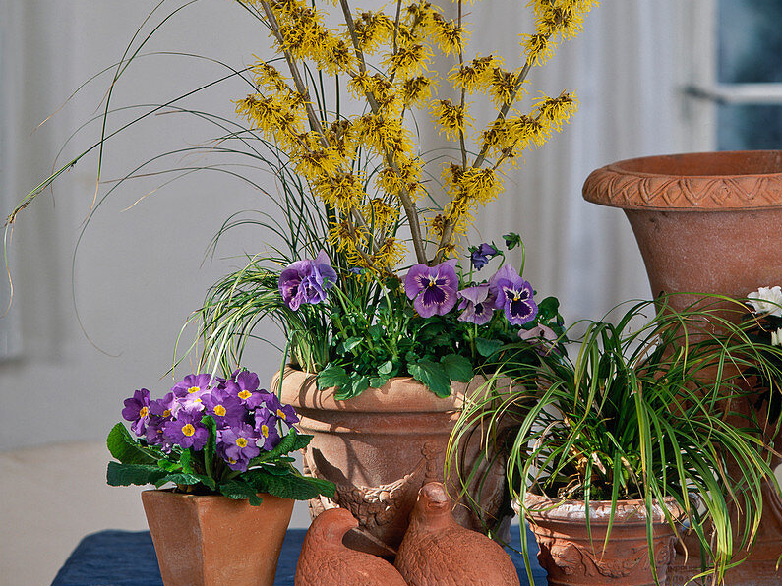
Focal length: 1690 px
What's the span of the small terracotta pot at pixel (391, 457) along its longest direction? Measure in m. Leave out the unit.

0.24

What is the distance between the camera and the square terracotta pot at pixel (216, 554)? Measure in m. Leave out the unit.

1.39

